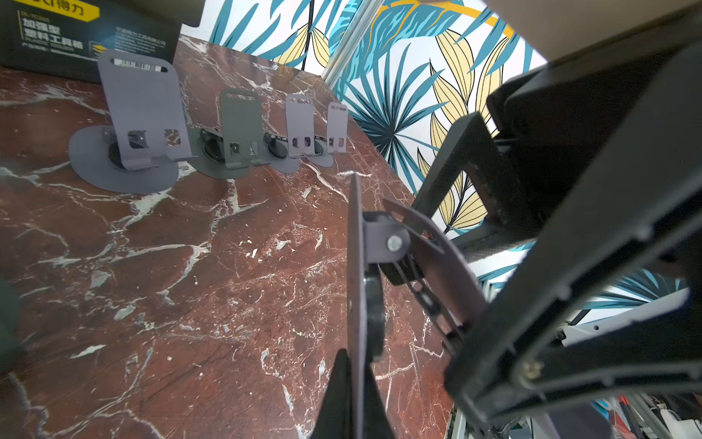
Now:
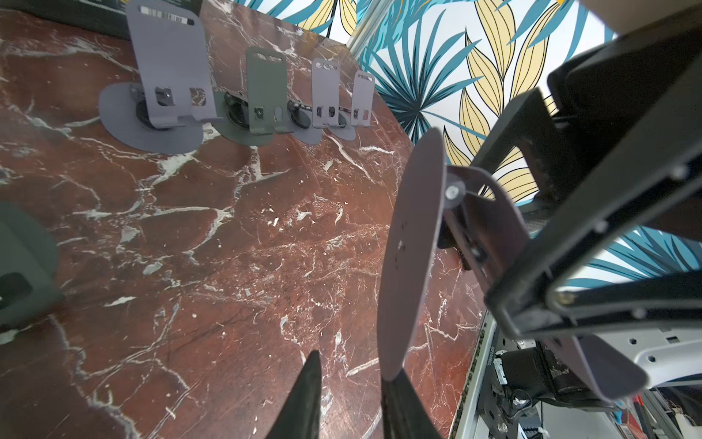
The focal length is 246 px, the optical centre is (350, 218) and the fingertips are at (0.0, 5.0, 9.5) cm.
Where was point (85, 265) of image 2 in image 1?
[51, 316]
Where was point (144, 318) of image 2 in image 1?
[114, 366]
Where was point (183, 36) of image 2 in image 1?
[156, 82]
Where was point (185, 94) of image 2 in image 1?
[159, 136]
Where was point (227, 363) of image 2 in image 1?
[205, 405]
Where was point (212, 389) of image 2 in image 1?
[189, 436]
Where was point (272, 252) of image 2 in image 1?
[251, 285]
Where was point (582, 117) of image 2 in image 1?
[523, 142]
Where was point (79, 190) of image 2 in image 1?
[46, 238]
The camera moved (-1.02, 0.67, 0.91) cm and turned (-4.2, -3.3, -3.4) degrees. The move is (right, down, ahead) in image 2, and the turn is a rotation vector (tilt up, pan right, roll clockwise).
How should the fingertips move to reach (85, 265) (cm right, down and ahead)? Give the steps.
In image 1: (51, 316)
Lens distortion: small
Corrected for the turn = (51, 316) rotated by (4.2, 3.3, 3.4) degrees = (86, 274)
Disparity in y = 274 - 265 = 9 px, too small to triangulate
Estimated depth ~ 17.1 cm
Right of the camera ~ -18.4 cm
Down from the camera ~ 3.1 cm
From the fingertips = (right, down, depth) - fingertips = (-18.4, 3.1, 17.1) - (0.0, 5.0, 9.5) = (-18.4, -1.9, 7.6) cm
Would the fingertips close on that exact spot? no
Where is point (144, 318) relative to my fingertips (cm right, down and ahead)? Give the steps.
In image 1: (114, 366)
Lens distortion: small
Corrected for the turn = (114, 366) rotated by (4.2, 3.3, 3.4) degrees = (141, 323)
Disparity in y = 323 - 318 = 5 px, too small to triangulate
Estimated depth ~ 17.8 cm
Right of the camera ~ -14.9 cm
Down from the camera ~ 6.7 cm
From the fingertips = (right, down, depth) - fingertips = (-14.9, 6.7, 17.8) - (0.0, 5.0, 9.5) = (-14.9, 1.7, 8.3) cm
Would the fingertips close on that exact spot? no
